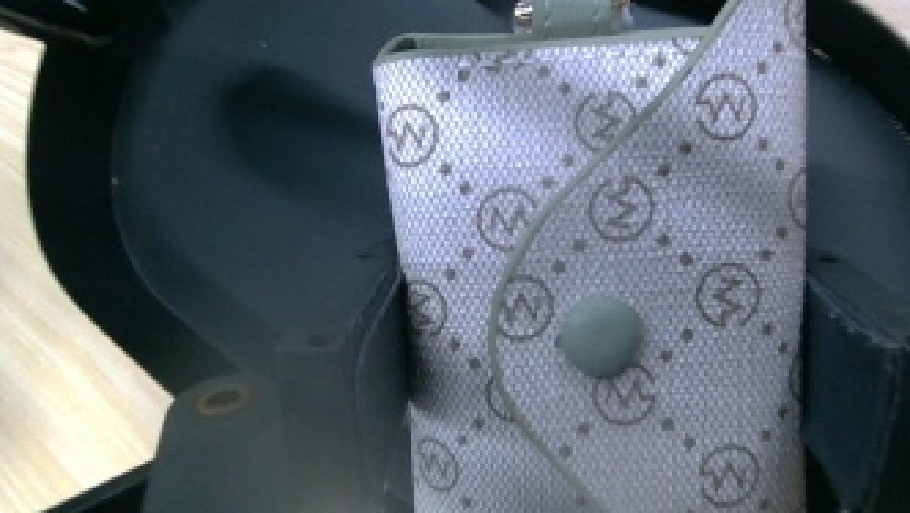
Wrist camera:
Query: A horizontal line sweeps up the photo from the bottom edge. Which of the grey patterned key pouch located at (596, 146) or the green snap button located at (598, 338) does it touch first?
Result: The green snap button.
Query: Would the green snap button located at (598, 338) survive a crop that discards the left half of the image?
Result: Yes.
